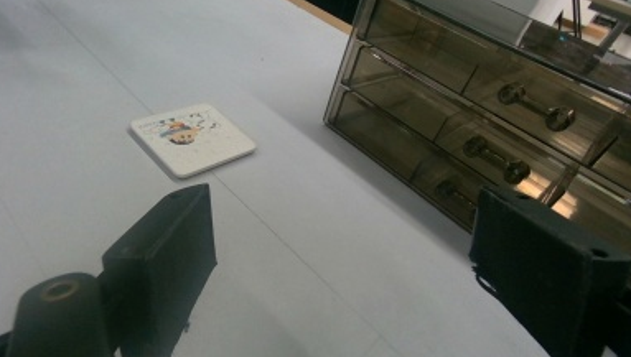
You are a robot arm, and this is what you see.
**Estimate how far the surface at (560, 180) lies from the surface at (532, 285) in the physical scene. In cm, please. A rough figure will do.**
Roughly 14 centimetres

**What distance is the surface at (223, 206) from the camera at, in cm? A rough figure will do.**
Roughly 19 centimetres

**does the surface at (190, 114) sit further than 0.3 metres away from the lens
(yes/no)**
No

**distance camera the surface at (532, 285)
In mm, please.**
Roughly 76 millimetres

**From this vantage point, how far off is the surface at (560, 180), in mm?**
Roughly 184 millimetres

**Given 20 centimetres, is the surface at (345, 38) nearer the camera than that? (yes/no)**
No

